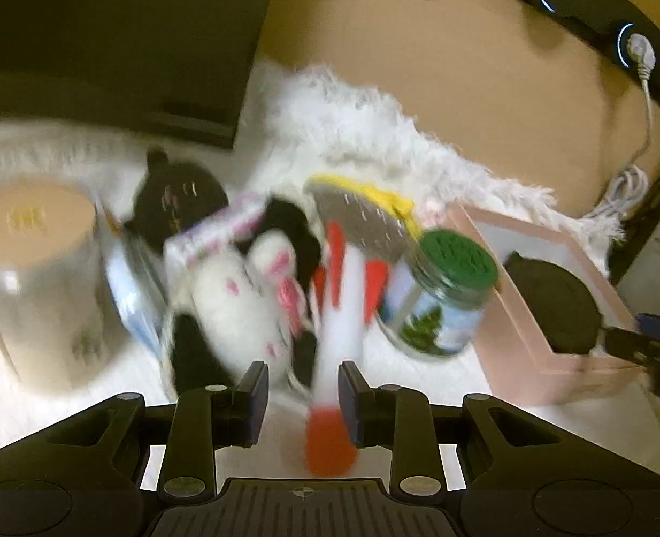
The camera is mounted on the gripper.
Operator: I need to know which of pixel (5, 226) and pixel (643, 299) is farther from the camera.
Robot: pixel (643, 299)
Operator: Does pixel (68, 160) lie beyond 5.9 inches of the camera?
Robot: yep
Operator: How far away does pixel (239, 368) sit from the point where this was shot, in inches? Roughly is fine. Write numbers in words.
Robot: seven inches
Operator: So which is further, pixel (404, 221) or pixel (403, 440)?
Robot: pixel (404, 221)
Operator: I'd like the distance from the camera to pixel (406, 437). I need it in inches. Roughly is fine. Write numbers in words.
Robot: three inches
